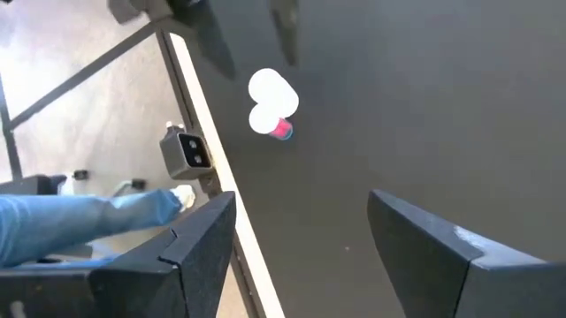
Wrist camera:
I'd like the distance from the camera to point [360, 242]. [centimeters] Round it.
28 cm

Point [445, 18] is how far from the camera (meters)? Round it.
0.27 m

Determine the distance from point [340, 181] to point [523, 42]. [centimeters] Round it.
20 cm

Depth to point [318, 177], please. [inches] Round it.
12 in

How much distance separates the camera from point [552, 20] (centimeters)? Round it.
25 cm

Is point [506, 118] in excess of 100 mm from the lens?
yes

